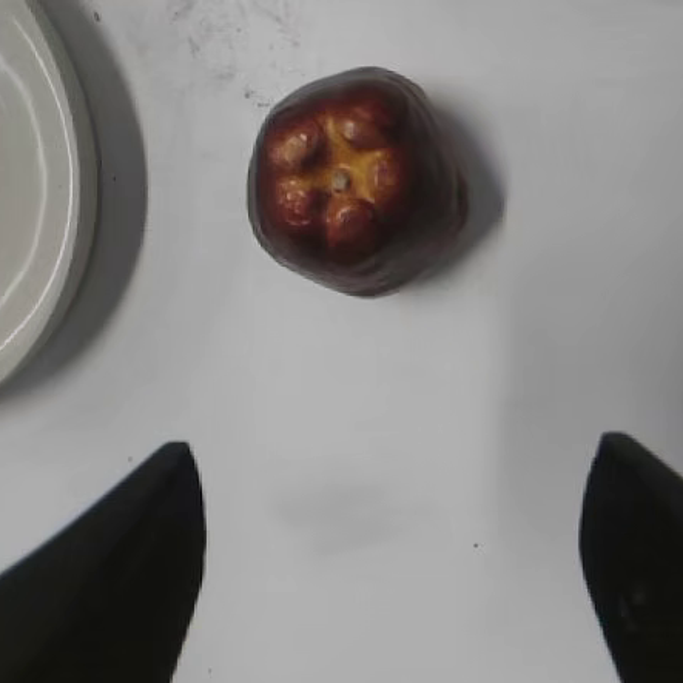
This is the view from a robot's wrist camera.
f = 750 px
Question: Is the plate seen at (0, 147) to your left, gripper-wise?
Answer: Yes

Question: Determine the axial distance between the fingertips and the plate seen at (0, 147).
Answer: 198mm

